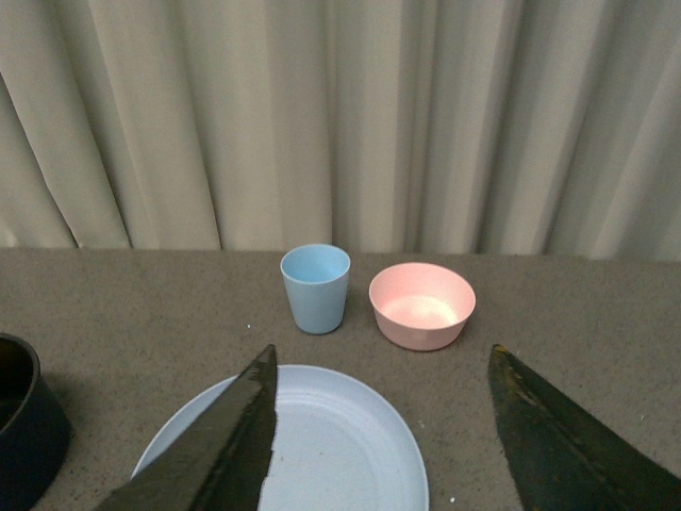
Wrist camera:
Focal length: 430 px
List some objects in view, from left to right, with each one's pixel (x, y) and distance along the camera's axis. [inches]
black pot: [17, 371]; 15.1 in
light blue cup: [316, 277]; 19.9 in
white plate: [338, 444]; 14.3 in
pink bowl: [421, 307]; 20.7 in
beige curtain: [445, 126]; 22.3 in

